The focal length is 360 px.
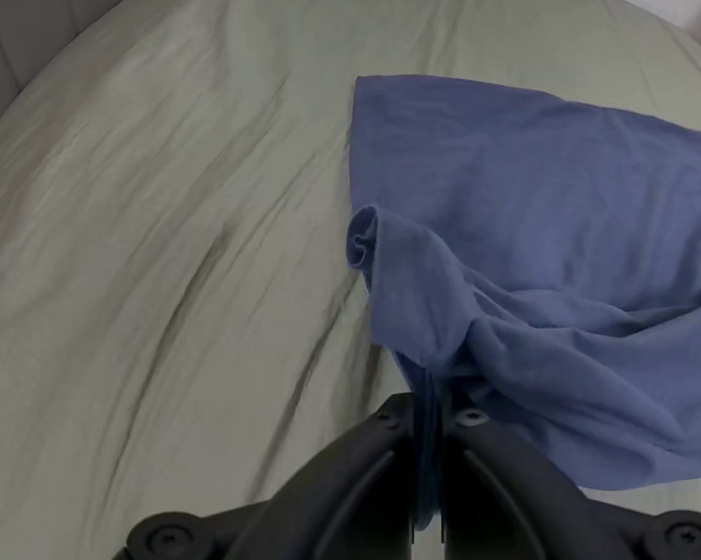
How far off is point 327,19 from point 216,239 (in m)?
0.295

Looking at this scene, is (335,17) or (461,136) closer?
(461,136)

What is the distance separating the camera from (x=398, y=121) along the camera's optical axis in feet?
0.816

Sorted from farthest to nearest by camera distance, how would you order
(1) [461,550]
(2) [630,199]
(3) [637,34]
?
1. (3) [637,34]
2. (2) [630,199]
3. (1) [461,550]

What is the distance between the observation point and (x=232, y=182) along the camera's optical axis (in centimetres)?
22.5

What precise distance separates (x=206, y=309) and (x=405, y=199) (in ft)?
0.436

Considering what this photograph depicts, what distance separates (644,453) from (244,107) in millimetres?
355

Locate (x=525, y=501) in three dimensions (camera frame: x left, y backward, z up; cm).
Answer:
(-3.1, -5.5, -4.4)

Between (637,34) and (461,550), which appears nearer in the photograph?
(461,550)

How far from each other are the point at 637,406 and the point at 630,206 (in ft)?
0.557

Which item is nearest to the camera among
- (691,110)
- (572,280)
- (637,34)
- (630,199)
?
(572,280)

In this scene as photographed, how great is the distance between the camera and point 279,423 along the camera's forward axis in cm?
16.3

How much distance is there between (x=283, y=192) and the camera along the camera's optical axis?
22.0 cm

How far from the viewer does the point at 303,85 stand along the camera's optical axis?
0.889 feet

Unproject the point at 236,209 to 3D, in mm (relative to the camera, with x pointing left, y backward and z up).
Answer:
(72, -215, 42)

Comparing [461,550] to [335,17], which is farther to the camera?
[335,17]

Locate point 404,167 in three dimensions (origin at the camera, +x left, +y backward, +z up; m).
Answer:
(-0.035, -0.228, 0.075)

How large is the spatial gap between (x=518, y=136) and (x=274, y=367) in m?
0.239

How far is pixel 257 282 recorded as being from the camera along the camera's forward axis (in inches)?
7.63

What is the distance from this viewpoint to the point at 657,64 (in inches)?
13.93

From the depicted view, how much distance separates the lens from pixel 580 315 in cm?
17.4

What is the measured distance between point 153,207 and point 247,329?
0.369 feet

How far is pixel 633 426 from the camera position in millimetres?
133
